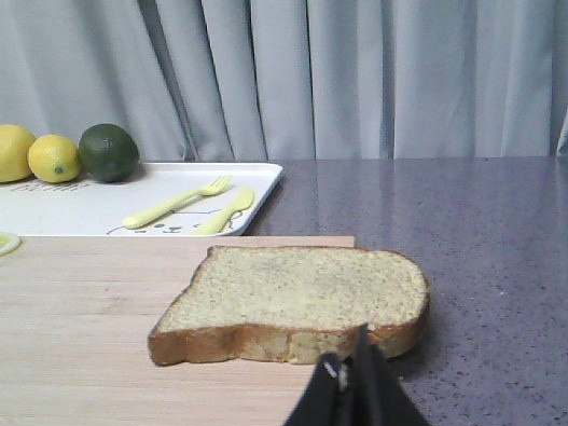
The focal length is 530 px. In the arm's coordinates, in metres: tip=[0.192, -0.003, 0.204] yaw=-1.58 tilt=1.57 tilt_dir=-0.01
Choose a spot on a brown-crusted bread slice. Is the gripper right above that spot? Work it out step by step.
Brown-crusted bread slice: pixel (291, 304)
Spot straight below the gripper: below the picture
Gap right in the picture ≈ -0.035 m
Gap up in the picture ≈ 0.160 m
Picture right, in the arm's axes = (cos(yaw), sin(yaw)) = (cos(-1.58), sin(-1.58)) = (-0.009, -1.000)
Picture up, in the arm's axes = (-sin(yaw), cos(yaw)) = (1.000, -0.009)
Move = gap right * picture right + gap up * picture up = -0.035 * (-0.009, -1.000) + 0.160 * (1.000, -0.009) = (0.160, 0.034) m
Target = tip + move = (0.192, -0.003) + (0.160, 0.034) = (0.352, 0.031) m
Distance to move = sqrt(0.160^2 + 0.034^2) = 0.164 m
Lined up (within 0.02 m)? 0.164 >= 0.02, so no
